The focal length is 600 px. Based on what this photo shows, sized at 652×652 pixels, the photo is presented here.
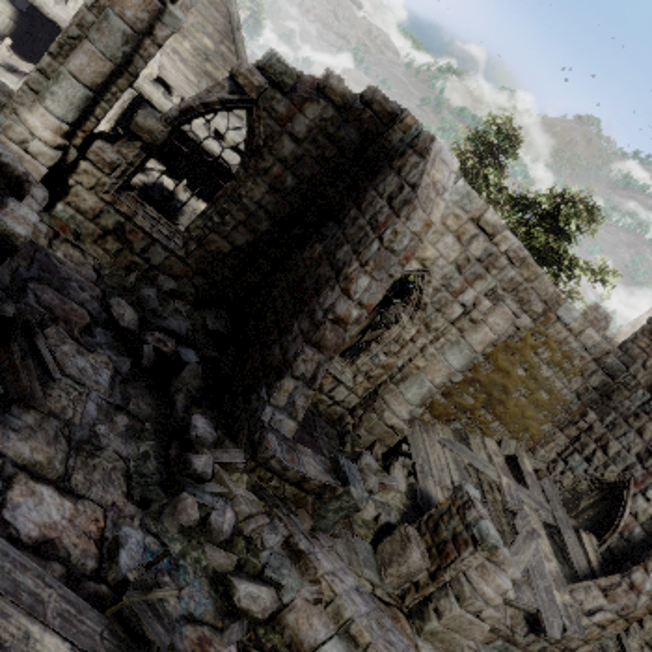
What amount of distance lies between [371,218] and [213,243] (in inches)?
137

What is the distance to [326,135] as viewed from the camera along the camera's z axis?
451 inches

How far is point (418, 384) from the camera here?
14593mm

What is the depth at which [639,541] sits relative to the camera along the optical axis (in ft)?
47.7

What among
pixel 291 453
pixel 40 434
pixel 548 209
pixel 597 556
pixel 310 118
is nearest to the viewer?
pixel 40 434

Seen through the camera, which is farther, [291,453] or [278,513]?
[291,453]

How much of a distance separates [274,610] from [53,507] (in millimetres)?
3134

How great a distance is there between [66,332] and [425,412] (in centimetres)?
984

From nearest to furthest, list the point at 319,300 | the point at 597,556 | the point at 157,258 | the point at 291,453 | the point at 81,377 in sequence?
1. the point at 81,377
2. the point at 291,453
3. the point at 319,300
4. the point at 157,258
5. the point at 597,556

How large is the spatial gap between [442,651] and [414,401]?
5.47 meters

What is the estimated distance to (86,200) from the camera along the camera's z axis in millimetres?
11009

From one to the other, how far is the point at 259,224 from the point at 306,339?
3.50 m

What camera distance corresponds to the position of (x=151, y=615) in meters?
5.59

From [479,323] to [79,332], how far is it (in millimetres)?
9101

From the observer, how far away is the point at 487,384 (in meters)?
15.7

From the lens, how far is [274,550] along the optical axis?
26.9ft

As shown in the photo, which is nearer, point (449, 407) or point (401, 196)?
point (401, 196)

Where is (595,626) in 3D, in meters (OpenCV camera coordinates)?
(5.49, 6.21, 13.08)

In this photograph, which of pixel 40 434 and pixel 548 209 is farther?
pixel 548 209

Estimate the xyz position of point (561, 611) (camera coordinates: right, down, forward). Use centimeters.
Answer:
(476, 586, 1293)

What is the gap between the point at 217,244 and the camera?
12114 millimetres

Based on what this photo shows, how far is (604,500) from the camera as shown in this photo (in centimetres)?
1591

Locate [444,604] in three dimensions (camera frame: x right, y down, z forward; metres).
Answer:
(1.96, 4.74, 10.55)
